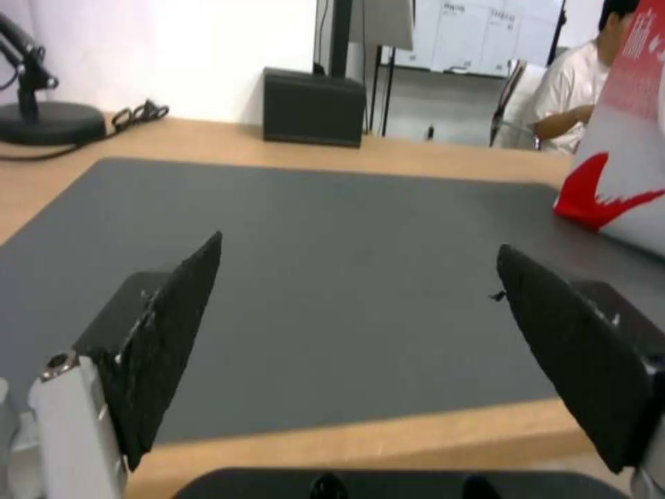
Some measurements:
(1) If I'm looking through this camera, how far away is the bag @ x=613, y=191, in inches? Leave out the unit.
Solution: 17.8
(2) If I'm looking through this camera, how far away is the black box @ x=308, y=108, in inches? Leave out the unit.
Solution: 25.6
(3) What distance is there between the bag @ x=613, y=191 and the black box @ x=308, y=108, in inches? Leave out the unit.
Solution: 19.4
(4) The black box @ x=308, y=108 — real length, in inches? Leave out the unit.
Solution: 7.7
